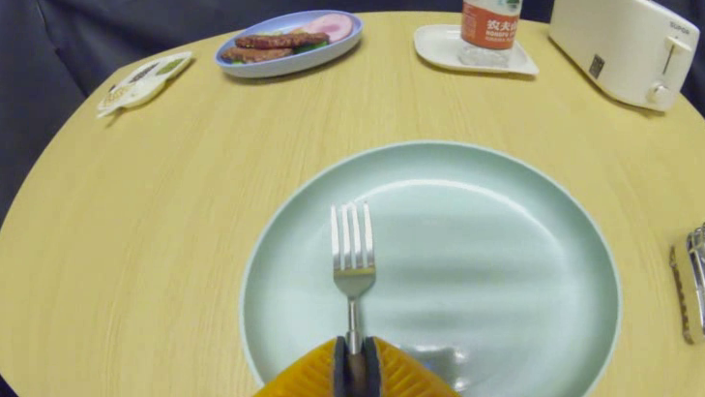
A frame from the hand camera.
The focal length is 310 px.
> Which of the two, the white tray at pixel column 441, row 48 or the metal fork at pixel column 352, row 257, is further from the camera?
the white tray
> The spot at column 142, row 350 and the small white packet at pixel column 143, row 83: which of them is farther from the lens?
the small white packet at pixel column 143, row 83
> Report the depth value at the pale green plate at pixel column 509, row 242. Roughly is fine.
0.17 m
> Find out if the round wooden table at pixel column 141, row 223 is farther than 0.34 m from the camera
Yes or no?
no
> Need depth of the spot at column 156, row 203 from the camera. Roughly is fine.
0.24 m
